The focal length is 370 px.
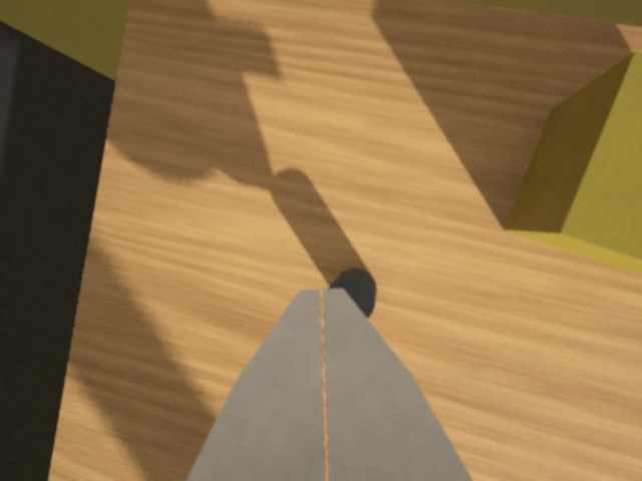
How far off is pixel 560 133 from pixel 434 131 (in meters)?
0.044

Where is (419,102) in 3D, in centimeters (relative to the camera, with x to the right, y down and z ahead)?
(4.0, -5.6, 15.2)

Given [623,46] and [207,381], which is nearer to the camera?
[623,46]

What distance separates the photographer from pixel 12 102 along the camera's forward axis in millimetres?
367

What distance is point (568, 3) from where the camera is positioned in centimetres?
68.0

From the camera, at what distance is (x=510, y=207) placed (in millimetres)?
148

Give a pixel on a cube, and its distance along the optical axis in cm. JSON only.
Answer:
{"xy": [589, 172], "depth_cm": 9.8}

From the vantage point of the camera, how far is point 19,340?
1.429ft

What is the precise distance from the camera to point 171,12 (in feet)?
0.554

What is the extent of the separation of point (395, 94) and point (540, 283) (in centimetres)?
9.5

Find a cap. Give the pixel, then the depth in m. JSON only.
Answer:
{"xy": [358, 289], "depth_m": 0.134}

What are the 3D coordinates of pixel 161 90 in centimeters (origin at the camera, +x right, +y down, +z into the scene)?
(-7.4, -6.9, 17.1)

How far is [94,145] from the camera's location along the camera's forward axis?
0.476 m

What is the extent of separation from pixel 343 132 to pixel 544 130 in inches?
3.05

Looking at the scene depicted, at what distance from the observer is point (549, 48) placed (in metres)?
0.143

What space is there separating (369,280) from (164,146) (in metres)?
0.112

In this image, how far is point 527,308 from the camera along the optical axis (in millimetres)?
149

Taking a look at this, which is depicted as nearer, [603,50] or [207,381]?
[603,50]
